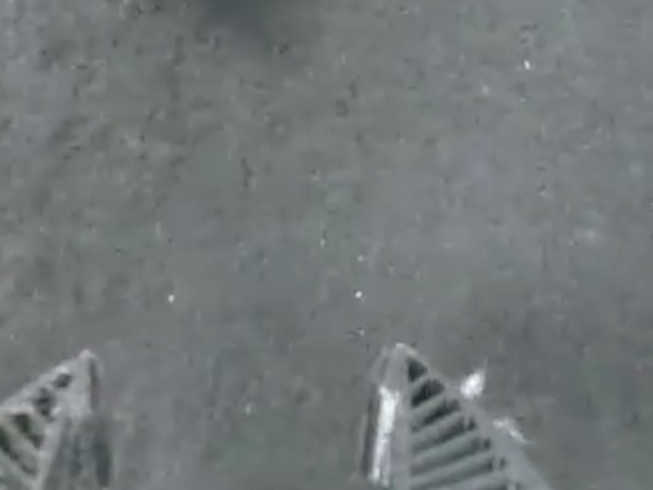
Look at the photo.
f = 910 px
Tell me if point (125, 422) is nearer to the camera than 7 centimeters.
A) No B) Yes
A)
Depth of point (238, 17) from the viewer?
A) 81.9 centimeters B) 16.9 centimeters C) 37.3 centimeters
B)
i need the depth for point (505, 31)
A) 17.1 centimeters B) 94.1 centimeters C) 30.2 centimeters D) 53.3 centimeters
A)
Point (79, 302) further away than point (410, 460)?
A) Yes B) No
A)
